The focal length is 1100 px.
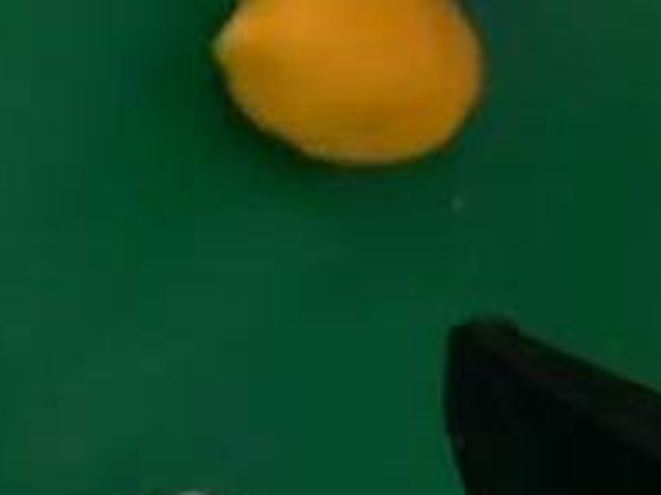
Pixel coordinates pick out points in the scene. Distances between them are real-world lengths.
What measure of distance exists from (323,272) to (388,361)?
0.095ft

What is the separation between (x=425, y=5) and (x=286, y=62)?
3.9cm

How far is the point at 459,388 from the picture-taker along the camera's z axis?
0.11 metres

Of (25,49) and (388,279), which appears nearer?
(25,49)

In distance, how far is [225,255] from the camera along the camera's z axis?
0.29m

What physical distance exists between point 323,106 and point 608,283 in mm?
119

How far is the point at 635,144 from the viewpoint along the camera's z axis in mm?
364

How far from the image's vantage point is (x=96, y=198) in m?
0.27

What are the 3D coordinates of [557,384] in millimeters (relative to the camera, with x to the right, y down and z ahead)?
(18, 11, 95)

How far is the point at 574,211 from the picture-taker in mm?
346

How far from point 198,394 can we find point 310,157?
0.07m

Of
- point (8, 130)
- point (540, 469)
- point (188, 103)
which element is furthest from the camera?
point (188, 103)

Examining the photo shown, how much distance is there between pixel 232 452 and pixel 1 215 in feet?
0.27

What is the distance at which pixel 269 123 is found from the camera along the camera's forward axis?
0.913ft

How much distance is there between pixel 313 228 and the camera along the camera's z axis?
0.992 ft

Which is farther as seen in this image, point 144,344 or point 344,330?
point 344,330

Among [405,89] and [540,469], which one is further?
[405,89]

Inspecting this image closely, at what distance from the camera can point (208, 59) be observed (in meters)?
0.30

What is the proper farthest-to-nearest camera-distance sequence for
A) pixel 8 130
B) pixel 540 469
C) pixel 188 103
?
1. pixel 188 103
2. pixel 8 130
3. pixel 540 469

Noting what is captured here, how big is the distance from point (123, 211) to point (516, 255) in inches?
4.66

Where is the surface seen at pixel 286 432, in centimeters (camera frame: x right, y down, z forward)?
(-1.2, 4.7, 28.5)

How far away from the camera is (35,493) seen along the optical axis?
0.25m

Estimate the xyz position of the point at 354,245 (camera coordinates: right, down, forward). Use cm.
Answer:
(0.5, -0.1, 30.8)
